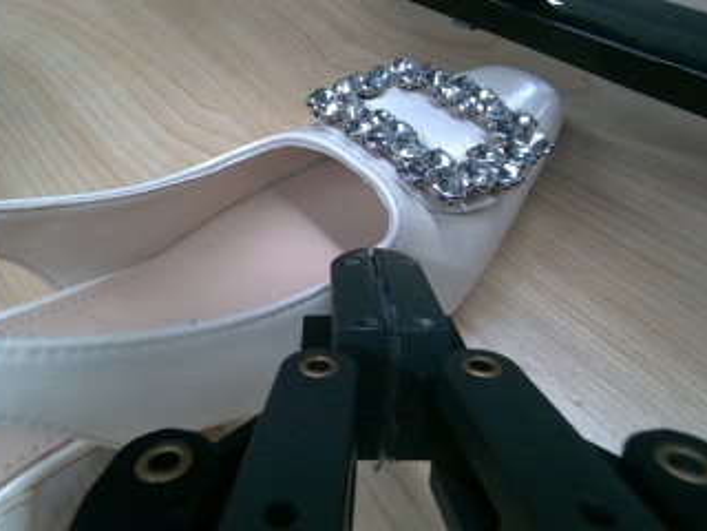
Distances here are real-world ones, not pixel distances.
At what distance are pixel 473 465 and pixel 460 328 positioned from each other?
0.239 ft

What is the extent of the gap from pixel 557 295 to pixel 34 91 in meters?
0.263

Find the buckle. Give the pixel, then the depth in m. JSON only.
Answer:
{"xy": [434, 127], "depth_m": 0.118}

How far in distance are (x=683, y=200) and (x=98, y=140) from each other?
0.725 feet

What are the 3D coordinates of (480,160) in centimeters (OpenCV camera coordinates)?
(2.9, -2.4, 11.2)

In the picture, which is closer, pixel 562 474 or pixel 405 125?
pixel 562 474

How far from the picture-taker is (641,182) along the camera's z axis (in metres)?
0.146

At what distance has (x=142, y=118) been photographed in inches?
8.22

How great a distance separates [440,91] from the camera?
0.405ft

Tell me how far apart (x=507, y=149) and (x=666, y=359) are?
0.064 metres

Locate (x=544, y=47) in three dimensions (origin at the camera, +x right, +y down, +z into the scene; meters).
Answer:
(0.070, -0.080, 0.179)

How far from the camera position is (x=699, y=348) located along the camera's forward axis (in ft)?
0.391

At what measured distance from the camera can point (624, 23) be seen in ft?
0.539

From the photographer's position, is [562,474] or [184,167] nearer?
[562,474]

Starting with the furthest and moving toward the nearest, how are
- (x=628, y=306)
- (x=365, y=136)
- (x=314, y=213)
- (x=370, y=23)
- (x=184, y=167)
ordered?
(x=370, y=23), (x=184, y=167), (x=314, y=213), (x=628, y=306), (x=365, y=136)

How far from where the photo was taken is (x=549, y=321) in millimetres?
130

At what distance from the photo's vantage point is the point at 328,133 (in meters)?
0.103

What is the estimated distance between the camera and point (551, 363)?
0.407 feet
